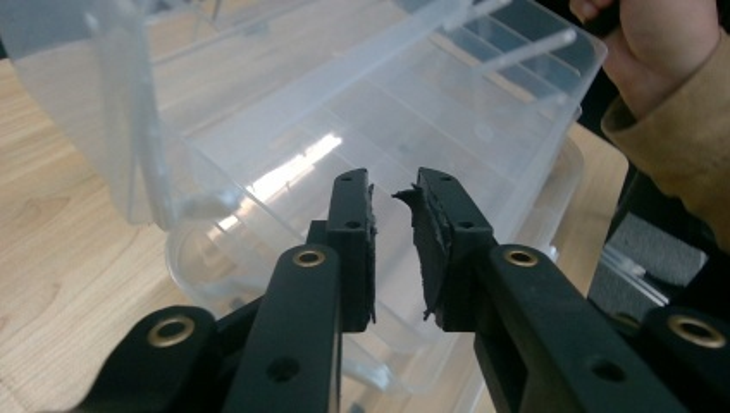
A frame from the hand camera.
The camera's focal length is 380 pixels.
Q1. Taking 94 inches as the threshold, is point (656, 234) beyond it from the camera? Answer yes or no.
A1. No

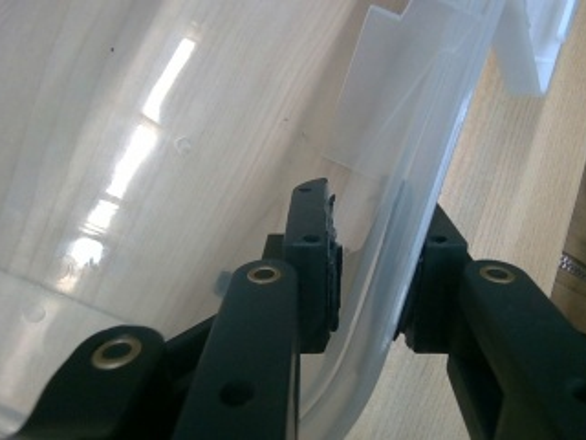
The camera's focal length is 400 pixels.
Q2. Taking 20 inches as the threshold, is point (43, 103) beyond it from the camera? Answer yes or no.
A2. No

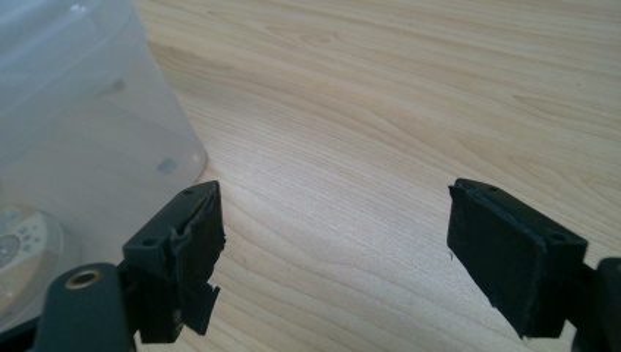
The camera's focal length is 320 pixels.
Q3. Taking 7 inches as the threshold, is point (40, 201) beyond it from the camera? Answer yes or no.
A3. No

